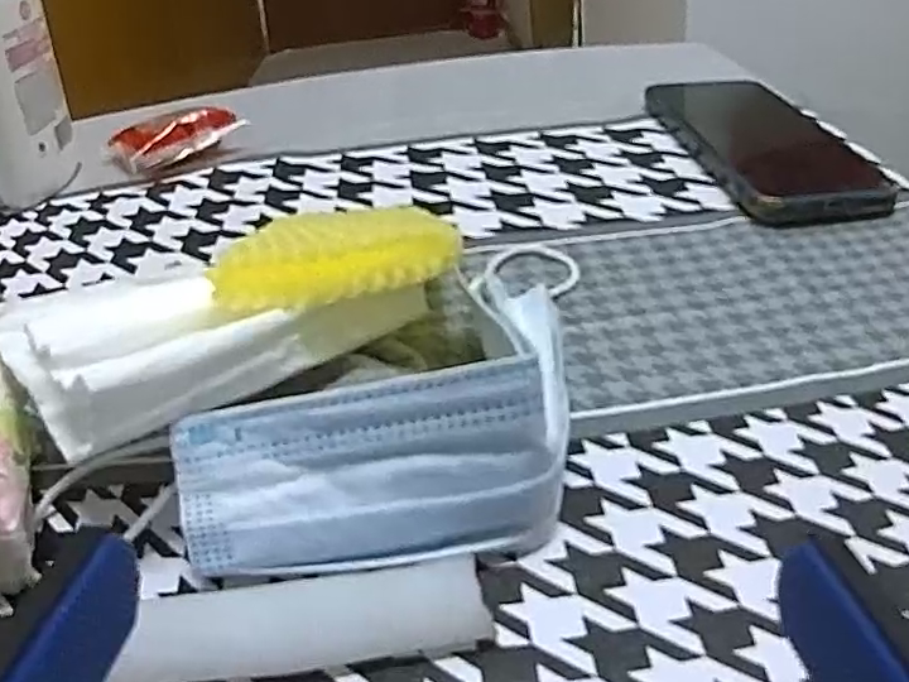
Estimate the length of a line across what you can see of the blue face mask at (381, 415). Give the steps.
Physical size ~ 9.6 cm
Edges: (170, 437), (568, 396)
Apparent size = sqrt((568 - 170)**2 + (437 - 396)**2) = 400 px
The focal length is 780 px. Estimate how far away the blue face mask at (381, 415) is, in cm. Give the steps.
Distance from the camera = focal length * physical size / apparent size = 780 * 9.6 / 400 = 18.7 cm
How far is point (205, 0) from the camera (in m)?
2.688
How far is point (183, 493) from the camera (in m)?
0.176
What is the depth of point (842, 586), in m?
0.088
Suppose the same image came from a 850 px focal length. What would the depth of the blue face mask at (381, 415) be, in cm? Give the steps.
Distance from the camera = focal length * physical size / apparent size = 850 * 9.6 / 400 = 20.4 cm
